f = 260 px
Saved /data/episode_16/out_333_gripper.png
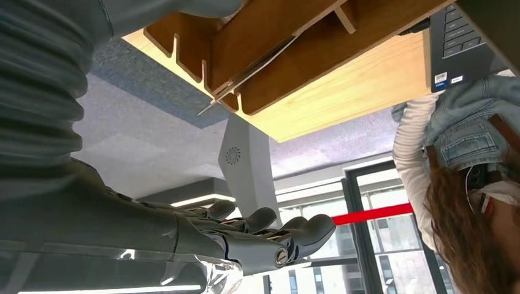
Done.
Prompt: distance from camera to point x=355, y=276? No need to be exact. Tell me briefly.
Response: Estimated at 3.1 metres.

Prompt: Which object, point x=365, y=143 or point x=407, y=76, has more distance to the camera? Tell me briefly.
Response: Point x=365, y=143 is deeper.

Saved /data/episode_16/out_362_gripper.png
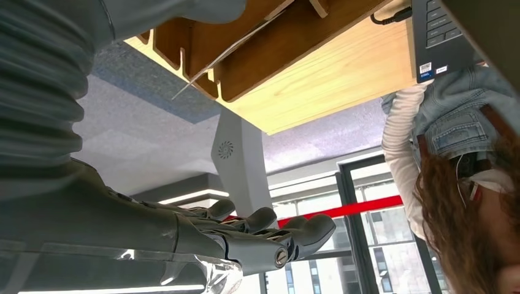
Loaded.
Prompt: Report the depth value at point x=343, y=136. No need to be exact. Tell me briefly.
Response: Its depth is about 2.7 metres.

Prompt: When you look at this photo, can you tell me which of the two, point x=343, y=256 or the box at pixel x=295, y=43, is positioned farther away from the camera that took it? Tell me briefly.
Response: Point x=343, y=256 is further.

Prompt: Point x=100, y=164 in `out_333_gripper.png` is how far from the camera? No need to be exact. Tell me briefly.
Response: Maybe 2.7 metres.

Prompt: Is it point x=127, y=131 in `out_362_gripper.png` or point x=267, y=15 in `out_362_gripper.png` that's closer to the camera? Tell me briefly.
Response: Point x=267, y=15 in `out_362_gripper.png` is closer.

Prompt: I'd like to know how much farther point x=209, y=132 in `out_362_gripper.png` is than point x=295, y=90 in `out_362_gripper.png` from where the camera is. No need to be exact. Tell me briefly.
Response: It's 1.8 metres farther away.

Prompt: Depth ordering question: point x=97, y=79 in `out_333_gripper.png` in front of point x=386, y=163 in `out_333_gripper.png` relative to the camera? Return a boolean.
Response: True

